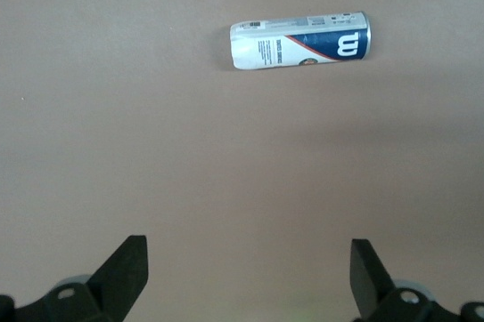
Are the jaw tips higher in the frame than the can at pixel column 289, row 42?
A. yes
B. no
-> B
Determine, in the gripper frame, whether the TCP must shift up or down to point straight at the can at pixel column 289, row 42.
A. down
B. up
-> B
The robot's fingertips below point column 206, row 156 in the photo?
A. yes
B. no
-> A
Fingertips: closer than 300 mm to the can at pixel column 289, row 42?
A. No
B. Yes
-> A
